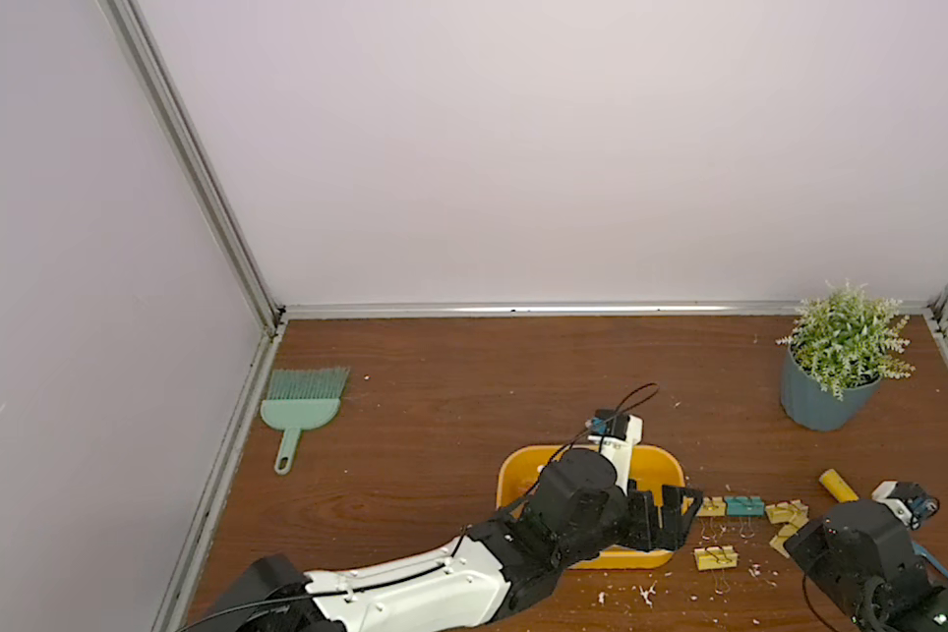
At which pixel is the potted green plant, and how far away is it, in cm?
(846, 338), 96.1 cm
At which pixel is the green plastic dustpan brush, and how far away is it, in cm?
(298, 401), 112.2 cm
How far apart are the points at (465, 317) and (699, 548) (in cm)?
56.7
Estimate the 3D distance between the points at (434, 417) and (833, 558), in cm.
64.9
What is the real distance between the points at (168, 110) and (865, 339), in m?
0.984
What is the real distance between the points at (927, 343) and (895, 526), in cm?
69.3
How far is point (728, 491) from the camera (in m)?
1.004
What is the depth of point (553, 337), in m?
1.219
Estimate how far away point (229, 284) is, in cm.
118.1
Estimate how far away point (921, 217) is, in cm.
112.1
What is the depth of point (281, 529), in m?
0.990
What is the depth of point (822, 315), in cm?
98.8
